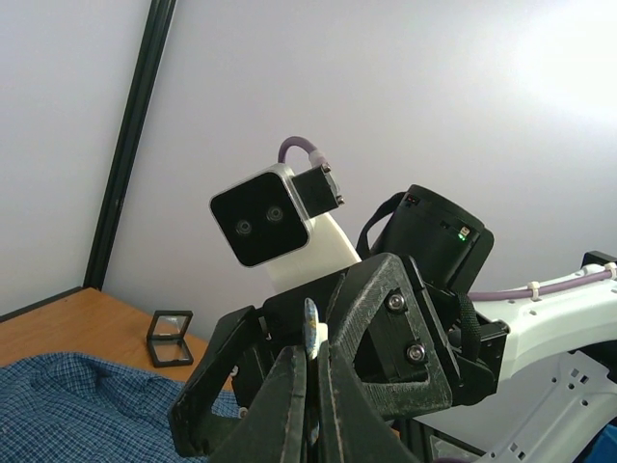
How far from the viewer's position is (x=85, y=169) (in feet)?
2.328

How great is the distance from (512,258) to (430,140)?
0.260m

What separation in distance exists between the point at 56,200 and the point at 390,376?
722 millimetres

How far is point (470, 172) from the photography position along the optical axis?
2.175 feet

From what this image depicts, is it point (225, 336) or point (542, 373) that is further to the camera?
point (542, 373)

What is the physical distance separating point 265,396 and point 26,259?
2.528 ft

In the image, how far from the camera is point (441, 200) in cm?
24.1

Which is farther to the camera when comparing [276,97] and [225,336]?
[276,97]

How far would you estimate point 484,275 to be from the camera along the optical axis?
27.17 inches

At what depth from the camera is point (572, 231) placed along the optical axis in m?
0.649

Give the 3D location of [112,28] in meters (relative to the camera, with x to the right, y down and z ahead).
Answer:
(-0.331, -0.350, 0.640)

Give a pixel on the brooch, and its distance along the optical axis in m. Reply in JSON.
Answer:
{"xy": [310, 328], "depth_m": 0.095}

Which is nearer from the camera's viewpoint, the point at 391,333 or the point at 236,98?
the point at 391,333

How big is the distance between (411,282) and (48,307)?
2.500 ft

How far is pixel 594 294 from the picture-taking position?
0.331 meters

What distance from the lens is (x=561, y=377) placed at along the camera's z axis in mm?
402

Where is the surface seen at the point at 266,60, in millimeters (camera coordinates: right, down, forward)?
(-72, -319, 696)

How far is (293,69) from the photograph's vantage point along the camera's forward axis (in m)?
0.689
